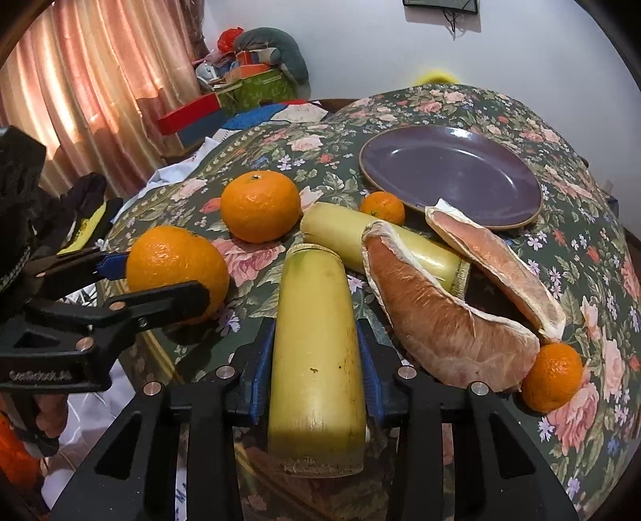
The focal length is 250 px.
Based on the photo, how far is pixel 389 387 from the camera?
0.231 ft

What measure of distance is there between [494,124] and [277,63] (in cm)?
146.5

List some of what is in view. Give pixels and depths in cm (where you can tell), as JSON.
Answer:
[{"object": "pink curtain", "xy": [80, 88]}, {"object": "purple plate", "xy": [449, 168], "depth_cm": 21.4}]

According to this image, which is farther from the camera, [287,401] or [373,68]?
[373,68]

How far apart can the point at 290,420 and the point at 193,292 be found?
74 mm

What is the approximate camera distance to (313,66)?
125.6 cm

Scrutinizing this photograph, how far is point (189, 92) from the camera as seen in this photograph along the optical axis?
1238mm

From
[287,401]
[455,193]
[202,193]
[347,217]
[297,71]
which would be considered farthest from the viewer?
[297,71]

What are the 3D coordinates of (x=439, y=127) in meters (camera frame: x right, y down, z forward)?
(0.162, -0.177, 0.252)

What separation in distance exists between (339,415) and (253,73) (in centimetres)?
168.8

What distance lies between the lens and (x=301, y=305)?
102mm

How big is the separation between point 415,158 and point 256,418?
266 mm

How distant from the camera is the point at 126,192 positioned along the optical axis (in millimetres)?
1172

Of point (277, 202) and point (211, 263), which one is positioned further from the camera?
point (277, 202)

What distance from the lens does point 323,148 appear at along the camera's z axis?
0.273 meters

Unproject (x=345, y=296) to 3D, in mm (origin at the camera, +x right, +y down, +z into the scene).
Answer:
(14, 14, 109)

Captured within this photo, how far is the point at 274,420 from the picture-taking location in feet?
0.232

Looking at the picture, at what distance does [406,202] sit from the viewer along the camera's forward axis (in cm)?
17.0
